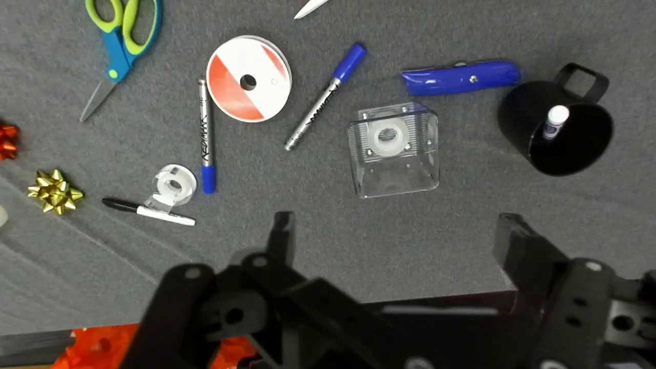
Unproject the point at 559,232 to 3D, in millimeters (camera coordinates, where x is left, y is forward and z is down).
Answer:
(-365, 593, 74)

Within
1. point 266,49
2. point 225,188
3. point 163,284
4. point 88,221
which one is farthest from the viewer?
point 88,221

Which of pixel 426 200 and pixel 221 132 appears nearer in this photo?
pixel 221 132

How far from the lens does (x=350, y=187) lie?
0.56 m

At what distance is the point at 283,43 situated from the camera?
1.508 ft

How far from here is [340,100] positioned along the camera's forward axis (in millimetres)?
493

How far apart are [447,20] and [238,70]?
25.4 cm

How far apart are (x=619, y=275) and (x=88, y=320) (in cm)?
96.7

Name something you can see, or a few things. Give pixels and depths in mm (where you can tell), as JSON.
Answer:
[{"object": "black mug", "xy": [523, 123], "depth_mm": 421}, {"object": "clear open box", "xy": [396, 177]}, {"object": "small tape roll", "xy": [176, 185], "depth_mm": 571}, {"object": "blue cutter", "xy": [461, 79], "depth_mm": 462}]

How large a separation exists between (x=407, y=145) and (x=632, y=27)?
28.8 cm

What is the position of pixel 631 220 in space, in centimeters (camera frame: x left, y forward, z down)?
(-46.5, 57.8, 5.3)

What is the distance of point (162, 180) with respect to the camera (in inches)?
21.93

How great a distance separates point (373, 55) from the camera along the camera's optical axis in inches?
18.25

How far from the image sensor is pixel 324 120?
50.8 cm

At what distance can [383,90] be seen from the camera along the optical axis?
1.592 feet

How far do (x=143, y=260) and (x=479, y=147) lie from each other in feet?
1.88

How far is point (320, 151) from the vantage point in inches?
20.97

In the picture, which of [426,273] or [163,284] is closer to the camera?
[163,284]
